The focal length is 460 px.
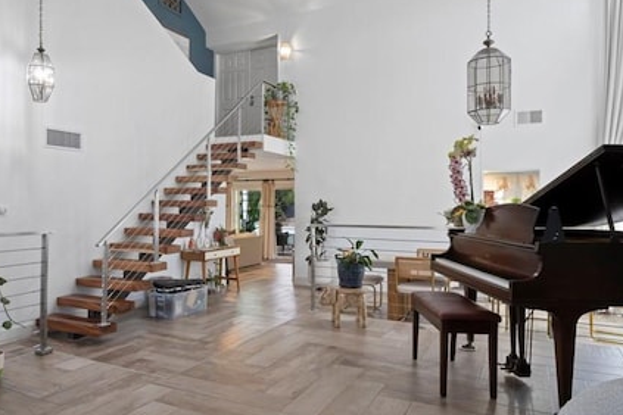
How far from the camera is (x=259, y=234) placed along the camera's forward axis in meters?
10.7

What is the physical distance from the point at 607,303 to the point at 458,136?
461cm

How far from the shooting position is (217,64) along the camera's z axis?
29.0 ft

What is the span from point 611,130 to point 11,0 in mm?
6910

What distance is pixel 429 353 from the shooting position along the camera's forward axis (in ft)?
12.0

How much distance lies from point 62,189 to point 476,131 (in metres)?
5.46

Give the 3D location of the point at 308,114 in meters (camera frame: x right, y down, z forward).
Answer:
(-0.08, -1.59, 7.74)

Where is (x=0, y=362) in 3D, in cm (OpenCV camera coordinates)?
(-207, 104, 285)

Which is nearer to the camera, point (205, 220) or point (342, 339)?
point (342, 339)

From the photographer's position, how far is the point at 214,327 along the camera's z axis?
4.41 m

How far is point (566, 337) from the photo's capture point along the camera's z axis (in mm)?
2444

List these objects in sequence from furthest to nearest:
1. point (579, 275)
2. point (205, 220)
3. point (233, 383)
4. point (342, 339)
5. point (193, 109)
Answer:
point (193, 109) > point (205, 220) > point (342, 339) > point (233, 383) > point (579, 275)

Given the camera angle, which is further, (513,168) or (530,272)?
(513,168)

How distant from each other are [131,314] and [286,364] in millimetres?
2466

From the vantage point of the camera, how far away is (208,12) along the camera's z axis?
8221 millimetres

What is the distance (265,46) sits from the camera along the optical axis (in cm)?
851

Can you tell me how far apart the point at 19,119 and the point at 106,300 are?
2.00 m

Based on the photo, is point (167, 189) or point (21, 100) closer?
point (21, 100)

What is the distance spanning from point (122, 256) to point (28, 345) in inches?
66.9

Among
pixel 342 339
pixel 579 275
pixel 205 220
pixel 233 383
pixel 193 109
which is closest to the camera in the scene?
pixel 579 275

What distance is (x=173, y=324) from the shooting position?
14.8 feet

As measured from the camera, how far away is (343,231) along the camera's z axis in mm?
7457

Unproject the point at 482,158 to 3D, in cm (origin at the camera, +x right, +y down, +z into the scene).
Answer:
(236, -70, 668)
